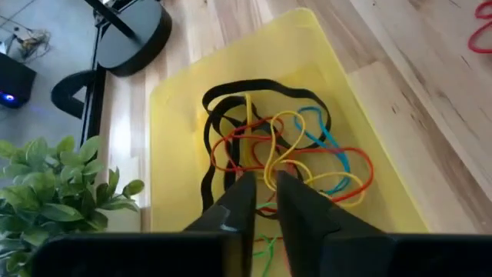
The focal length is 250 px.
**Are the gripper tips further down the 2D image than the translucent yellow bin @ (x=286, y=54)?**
yes

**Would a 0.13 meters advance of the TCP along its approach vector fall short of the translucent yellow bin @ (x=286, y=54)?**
yes

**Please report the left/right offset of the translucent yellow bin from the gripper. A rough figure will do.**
0.03 meters to the right

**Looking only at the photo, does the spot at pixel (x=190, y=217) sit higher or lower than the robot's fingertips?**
lower

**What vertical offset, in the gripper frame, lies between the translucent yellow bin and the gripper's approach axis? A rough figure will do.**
0.05 meters up

